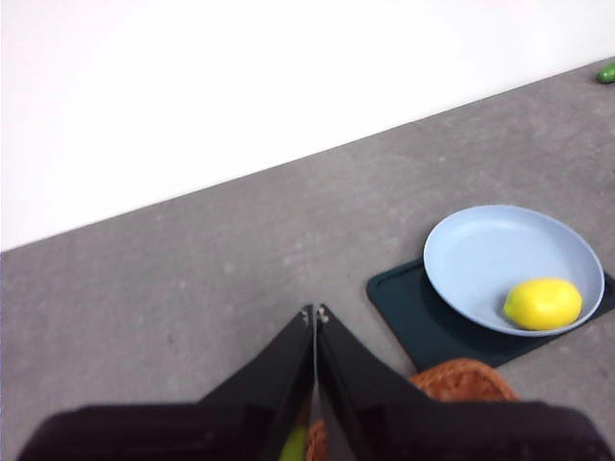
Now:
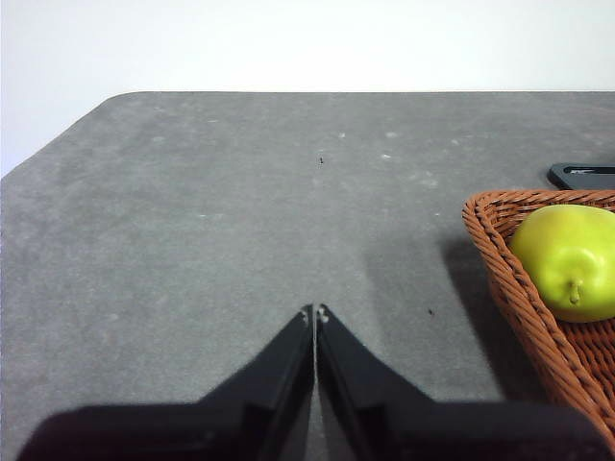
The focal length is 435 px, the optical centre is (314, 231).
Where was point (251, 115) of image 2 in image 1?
[84, 281]
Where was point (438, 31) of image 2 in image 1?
[242, 126]
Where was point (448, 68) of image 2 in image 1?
[263, 151]
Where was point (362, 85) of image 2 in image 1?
[188, 189]
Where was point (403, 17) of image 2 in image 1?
[203, 125]
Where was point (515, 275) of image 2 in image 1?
out of view
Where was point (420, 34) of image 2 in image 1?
[225, 133]
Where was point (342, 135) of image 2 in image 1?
[183, 288]
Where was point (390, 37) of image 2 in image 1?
[198, 144]
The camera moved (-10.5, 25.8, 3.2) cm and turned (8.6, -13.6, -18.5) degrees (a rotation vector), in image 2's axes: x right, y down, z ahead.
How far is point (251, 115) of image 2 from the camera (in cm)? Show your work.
In image 1: (84, 281)
Lens distortion: small
With the camera's turn undone = (84, 281) rotated by (-8.6, 13.6, 18.5) degrees = (186, 285)
Shift in y = 285 - 115 = 170 px
Pixels from centre = 285 - 231 = 54 px
Depth = (focal length * move down - pixels from centre * move ahead) / shift = (435 * 25.8 - 54 * 3.2) / 170 = (11223 - 172.8) / 170 = 11050.2 / 170 = 65.0 cm
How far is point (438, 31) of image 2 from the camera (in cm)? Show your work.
In image 1: (242, 126)
Lens distortion: small
With the camera's turn undone = (242, 126) rotated by (-8.6, 13.6, 18.5) degrees = (371, 192)
Shift in y = 192 - 31 = 161 px
Pixels from centre = 192 - 231 = -39 px
Depth = (focal length * move down - pixels from centre * move ahead) / shift = (435 * 25.8 - (-39) * 3.2) / 161 = (11223 - (-124.8)) / 161 = 11347.8 / 161 = 70.5 cm
